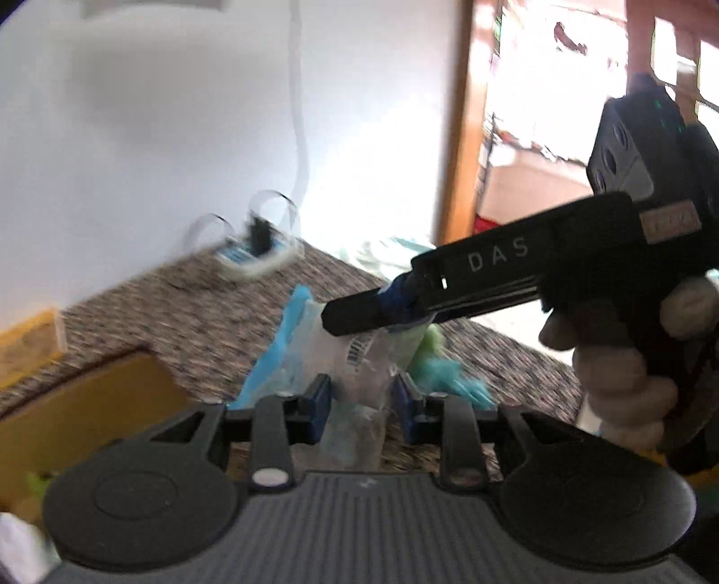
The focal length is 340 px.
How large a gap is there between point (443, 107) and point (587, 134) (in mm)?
1392

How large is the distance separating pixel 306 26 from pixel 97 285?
32.27 inches

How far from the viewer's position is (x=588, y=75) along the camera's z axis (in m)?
1.598

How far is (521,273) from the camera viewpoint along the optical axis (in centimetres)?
11.3

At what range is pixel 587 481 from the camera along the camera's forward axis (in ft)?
0.167

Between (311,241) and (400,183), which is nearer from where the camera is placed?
(311,241)

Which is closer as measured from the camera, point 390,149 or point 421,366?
point 421,366

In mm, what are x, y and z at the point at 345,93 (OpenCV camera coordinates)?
(-78, -624, 876)

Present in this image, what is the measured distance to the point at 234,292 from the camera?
574 millimetres

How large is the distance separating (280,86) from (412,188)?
757 millimetres

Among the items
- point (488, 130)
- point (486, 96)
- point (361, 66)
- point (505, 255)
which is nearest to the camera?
point (505, 255)

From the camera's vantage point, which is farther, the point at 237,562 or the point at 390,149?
the point at 390,149

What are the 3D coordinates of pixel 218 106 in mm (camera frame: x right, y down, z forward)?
(-347, -438, 610)

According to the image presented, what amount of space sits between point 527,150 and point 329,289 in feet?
7.466

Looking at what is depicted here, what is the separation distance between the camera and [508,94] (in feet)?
6.677

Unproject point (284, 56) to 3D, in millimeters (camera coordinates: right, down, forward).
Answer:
(-223, -620, 666)

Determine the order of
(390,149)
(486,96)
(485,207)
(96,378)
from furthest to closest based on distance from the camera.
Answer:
(485,207), (486,96), (390,149), (96,378)

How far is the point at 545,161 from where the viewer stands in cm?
211.2

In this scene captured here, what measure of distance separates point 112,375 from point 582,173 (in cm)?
270.0

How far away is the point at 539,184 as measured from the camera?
222.4 cm

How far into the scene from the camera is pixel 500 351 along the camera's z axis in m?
0.472

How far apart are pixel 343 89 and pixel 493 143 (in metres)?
1.294

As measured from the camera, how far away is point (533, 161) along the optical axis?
2.166 meters
